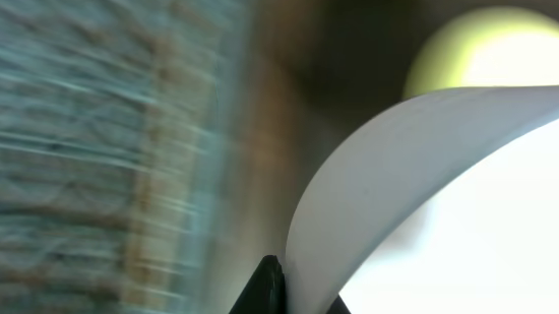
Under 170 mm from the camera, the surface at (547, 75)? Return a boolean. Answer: false
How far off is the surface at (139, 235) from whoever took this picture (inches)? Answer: 10.4 in
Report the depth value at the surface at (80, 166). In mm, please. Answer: 262 mm
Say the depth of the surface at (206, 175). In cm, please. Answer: 27.0 cm
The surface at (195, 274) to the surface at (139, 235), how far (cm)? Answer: 5.5 cm
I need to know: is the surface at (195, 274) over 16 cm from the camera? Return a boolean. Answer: true
